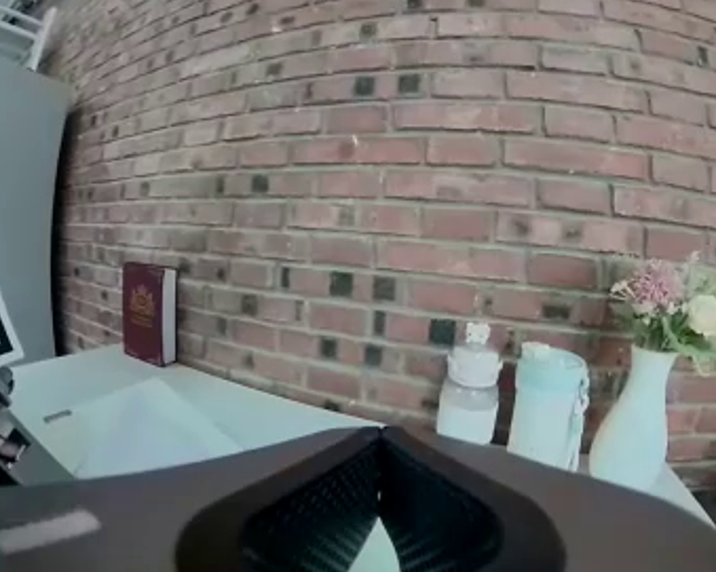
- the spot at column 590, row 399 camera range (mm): 419
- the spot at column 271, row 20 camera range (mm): 541
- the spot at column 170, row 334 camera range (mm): 659
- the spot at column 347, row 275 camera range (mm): 535
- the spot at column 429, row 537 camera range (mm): 76
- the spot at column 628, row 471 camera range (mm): 286
